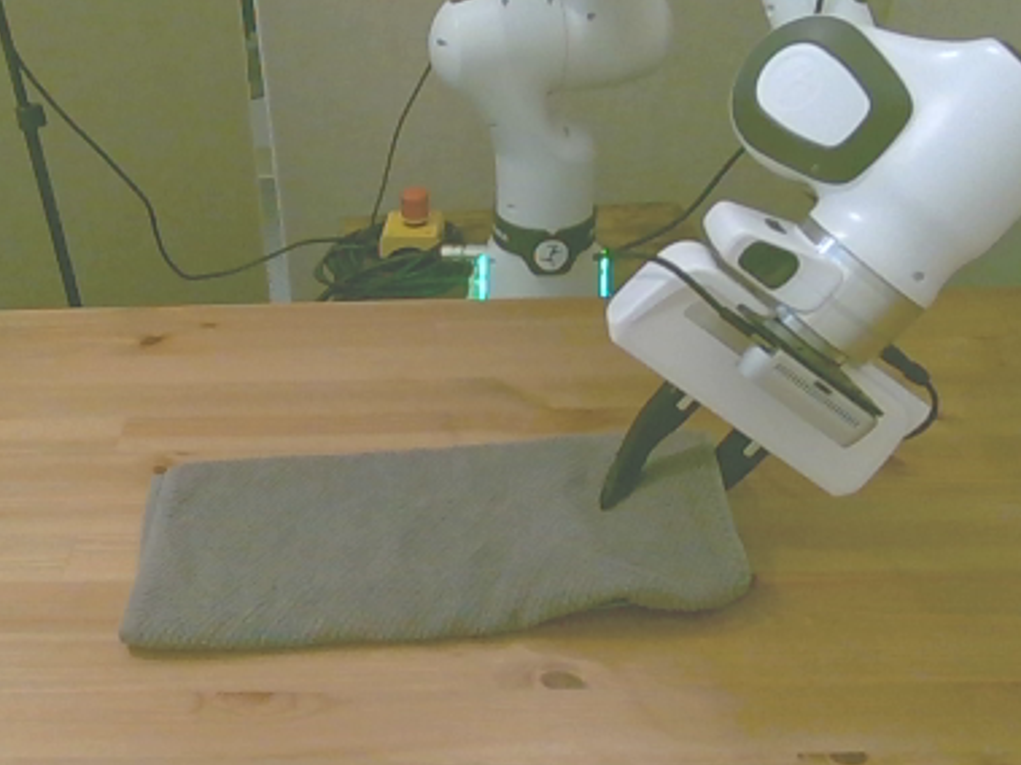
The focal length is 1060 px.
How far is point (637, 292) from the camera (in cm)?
63.1
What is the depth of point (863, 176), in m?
0.591
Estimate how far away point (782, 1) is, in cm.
73.5
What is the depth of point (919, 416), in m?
0.659
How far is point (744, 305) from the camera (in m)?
0.619
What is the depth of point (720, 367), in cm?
64.2
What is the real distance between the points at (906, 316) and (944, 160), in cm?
8.8
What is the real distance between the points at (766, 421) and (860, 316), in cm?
9.1
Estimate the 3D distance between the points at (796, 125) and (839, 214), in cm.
5.6
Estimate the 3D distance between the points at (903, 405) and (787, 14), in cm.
28.5
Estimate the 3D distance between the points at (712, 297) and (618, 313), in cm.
5.5
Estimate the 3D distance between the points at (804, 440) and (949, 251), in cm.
14.1
